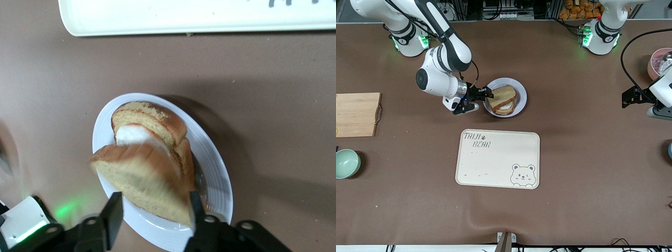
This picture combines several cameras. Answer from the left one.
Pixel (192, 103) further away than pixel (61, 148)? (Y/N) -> N.
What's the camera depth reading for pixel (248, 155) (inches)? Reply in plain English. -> Looking through the camera, pixel (248, 155) is about 8.3 inches away.
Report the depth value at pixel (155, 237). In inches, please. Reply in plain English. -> Along the camera's viewing axis, pixel (155, 237) is 11.4 inches out.
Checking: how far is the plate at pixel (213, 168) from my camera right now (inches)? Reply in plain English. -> The distance from the camera to the plate at pixel (213, 168) is 8.0 inches.
